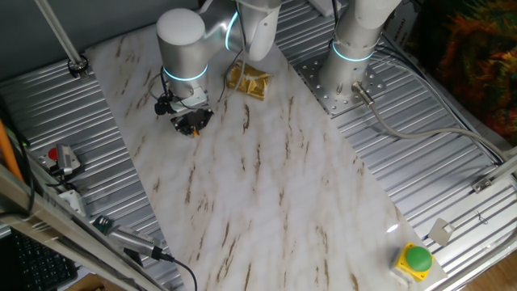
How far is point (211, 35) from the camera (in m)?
0.774
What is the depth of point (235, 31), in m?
0.799
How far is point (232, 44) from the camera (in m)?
0.821
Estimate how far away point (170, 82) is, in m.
0.865
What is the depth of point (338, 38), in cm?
106.5
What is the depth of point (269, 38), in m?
0.806
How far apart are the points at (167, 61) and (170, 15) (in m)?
0.110
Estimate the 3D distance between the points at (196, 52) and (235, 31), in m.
0.099
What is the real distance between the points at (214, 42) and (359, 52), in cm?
46.3
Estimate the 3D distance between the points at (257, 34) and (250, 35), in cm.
1.4
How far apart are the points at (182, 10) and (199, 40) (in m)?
0.067
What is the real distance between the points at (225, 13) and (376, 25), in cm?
42.1
